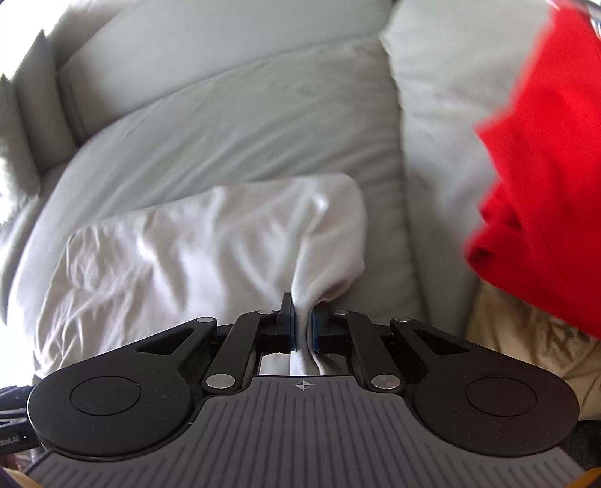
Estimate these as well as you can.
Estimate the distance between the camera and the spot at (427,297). 18.0 centimetres
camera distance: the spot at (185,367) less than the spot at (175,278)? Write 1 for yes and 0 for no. 1
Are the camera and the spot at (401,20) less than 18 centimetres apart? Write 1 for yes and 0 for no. 0
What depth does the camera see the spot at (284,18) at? 37.2 centimetres
